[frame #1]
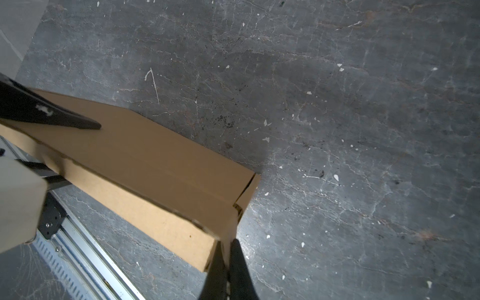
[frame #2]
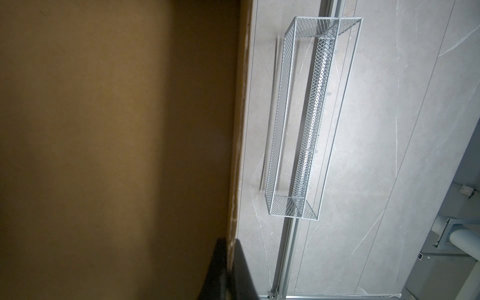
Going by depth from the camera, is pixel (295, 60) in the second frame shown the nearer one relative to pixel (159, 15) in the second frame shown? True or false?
False
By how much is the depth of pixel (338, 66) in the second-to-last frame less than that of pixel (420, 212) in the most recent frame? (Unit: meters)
0.37 meters
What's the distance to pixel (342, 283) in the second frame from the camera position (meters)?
About 0.68 meters
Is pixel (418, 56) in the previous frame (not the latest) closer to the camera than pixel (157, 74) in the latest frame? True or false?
False
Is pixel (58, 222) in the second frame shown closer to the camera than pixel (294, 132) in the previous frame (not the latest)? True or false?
True
